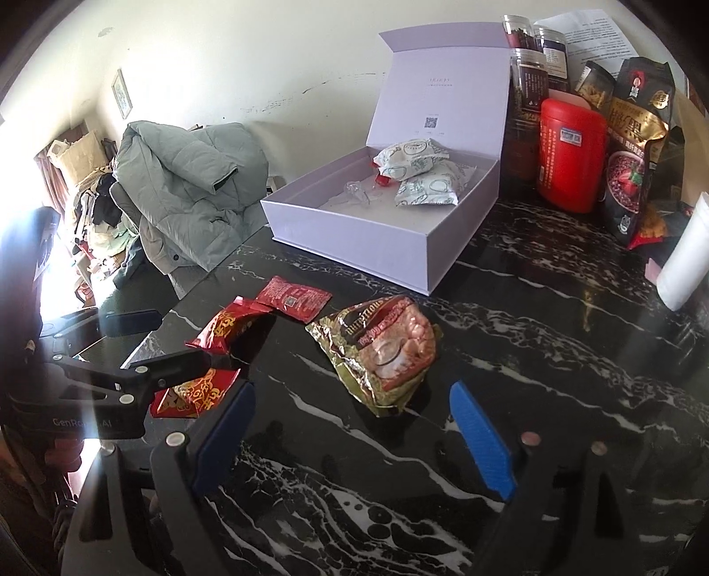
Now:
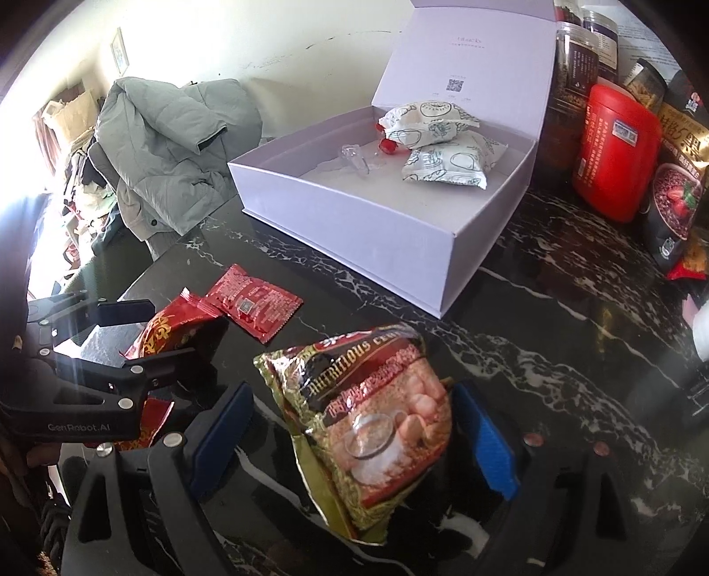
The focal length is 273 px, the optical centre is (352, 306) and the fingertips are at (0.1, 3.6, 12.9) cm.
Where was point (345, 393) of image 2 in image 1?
[369, 331]
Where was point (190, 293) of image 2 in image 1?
[243, 298]
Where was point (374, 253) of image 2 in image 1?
[379, 258]
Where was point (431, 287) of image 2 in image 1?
[419, 275]
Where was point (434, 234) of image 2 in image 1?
[415, 237]
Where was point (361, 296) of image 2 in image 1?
[373, 288]
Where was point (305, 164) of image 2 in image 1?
[319, 199]
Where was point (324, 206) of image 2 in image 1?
[340, 228]
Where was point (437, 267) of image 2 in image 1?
[420, 260]
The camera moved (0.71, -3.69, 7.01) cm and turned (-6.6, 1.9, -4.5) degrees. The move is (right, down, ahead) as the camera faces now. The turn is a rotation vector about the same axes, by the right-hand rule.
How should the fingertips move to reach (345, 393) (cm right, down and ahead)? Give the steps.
Same point in image 1: (369, 331)
Lens distortion: small
With the camera's turn undone = (369, 331) rotated by (6.6, -1.9, 4.5) degrees = (359, 300)
Disparity in y = 300 - 393 = -93 px
Pixels from centre = 300 - 306 = -6 px
Depth = (focal length * move down - pixels from centre * move ahead) / disparity = (273 * (-3.69) - (-6) * 7.01) / (-93) = (-1007.37 - (-42.06)) / (-93) = -965.31 / (-93) = 10.4 cm
Right of the camera = (x - centre x) * depth / focal length = (345 - 352) * 10.4 / 273 = -0.3 cm
Down from the camera = (y - centre y) * depth / focal length = (393 - 306) * 10.4 / 273 = 3.3 cm
Offset = (right, down, depth) - fingertips = (-0.3, 3.3, 10.4) - (0.1, 3.6, 12.9) = (-0.4, -0.3, -2.5) cm
Is that point where the fingertips would close? yes
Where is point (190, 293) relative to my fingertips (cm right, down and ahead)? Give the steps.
Same point in image 1: (243, 298)
Lens distortion: too large to triangulate
Depth by eye ≈ 18.4 cm
Right of the camera ≈ -12.5 cm
Down from the camera ≈ -1.1 cm
Offset = (right, down, depth) - fingertips = (-12.5, -1.1, 18.4) - (0.1, 3.6, 12.9) = (-12.6, -4.7, 5.5) cm
Is that point where the fingertips would close? no
